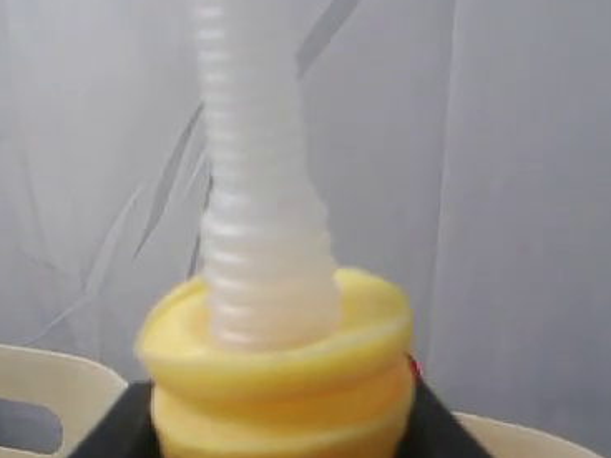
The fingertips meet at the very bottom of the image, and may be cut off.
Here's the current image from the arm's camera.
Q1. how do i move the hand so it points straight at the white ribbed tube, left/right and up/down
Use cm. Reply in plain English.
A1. The planar move that aligns the end effector with the white ribbed tube is 0.1 cm to the left and 3.9 cm up.

